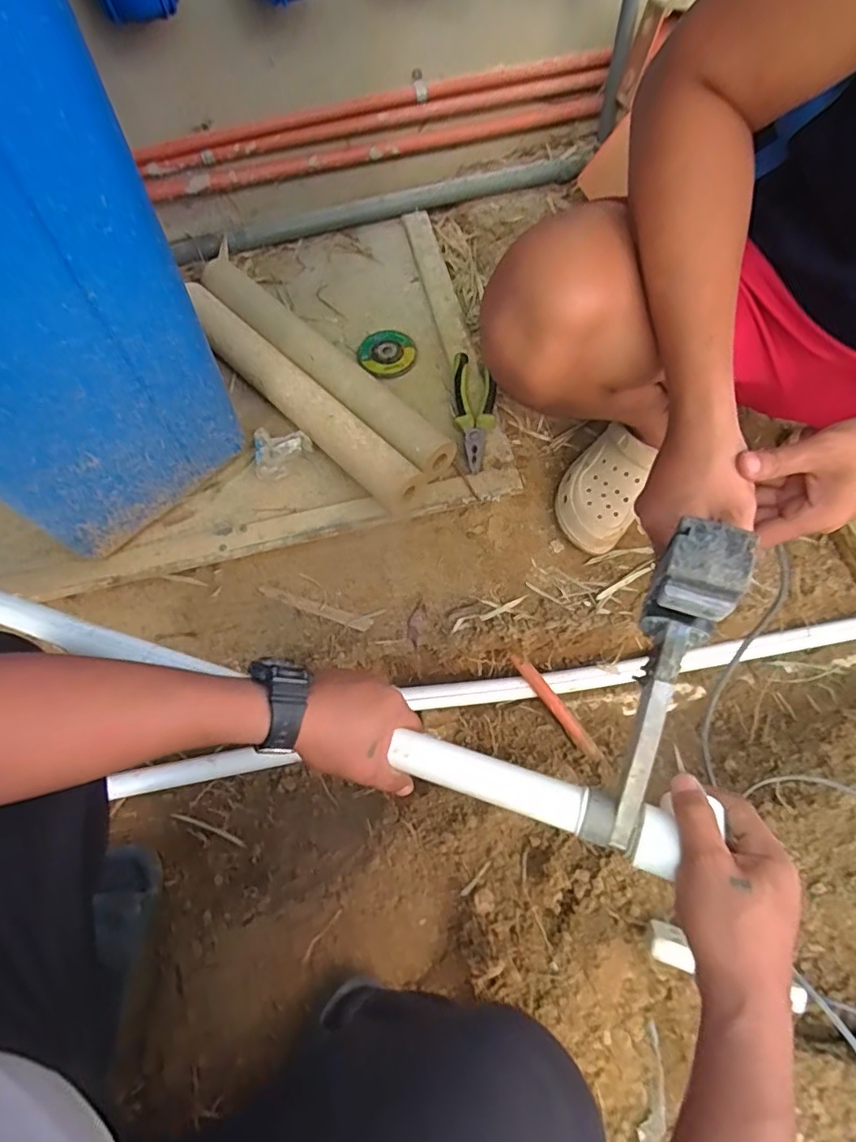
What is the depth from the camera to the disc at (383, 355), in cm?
84.5
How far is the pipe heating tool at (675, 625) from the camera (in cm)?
39.6
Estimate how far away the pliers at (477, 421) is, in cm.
76.7
